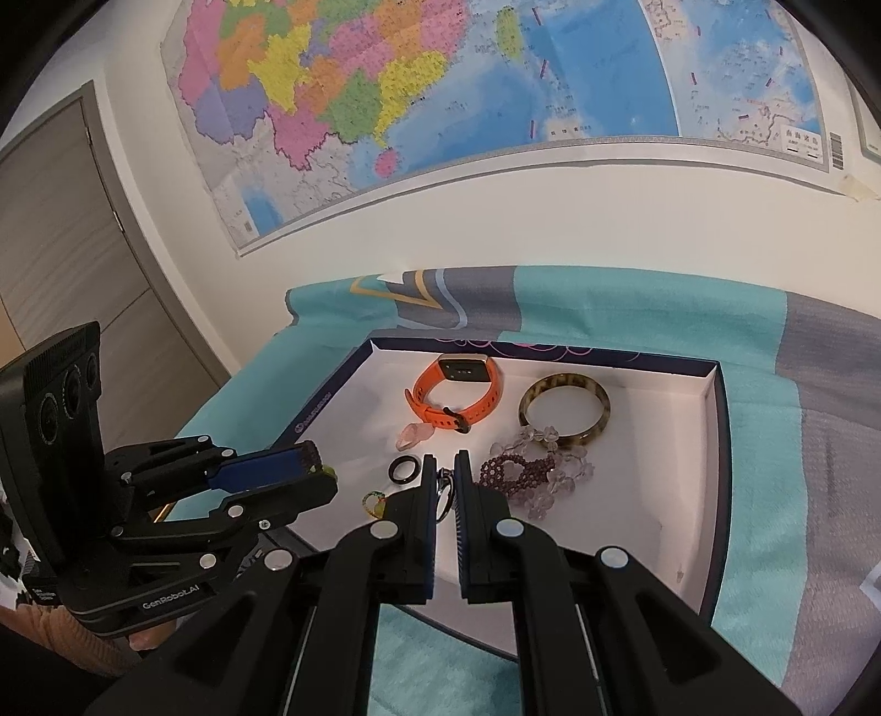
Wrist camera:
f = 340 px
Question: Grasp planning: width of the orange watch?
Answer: 6.6 centimetres

